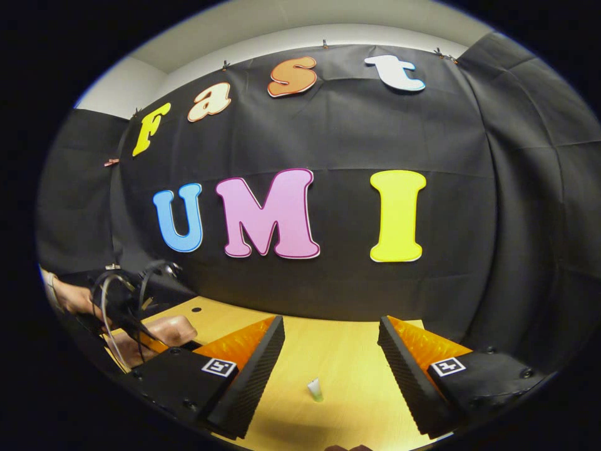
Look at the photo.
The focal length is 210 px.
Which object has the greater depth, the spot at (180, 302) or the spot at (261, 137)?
The spot at (180, 302).

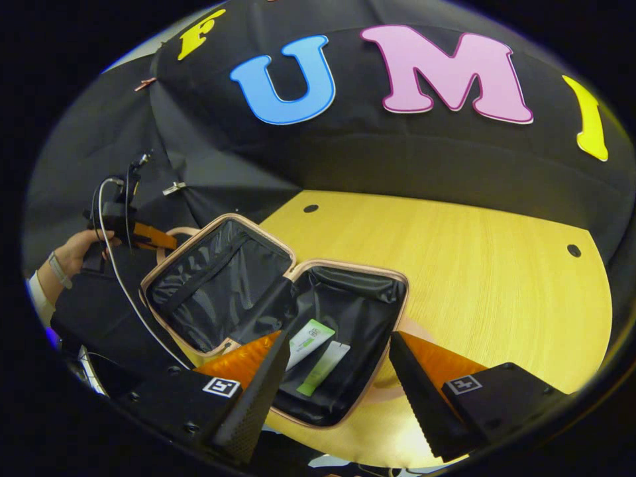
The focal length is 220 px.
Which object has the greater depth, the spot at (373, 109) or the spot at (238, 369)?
The spot at (373, 109).

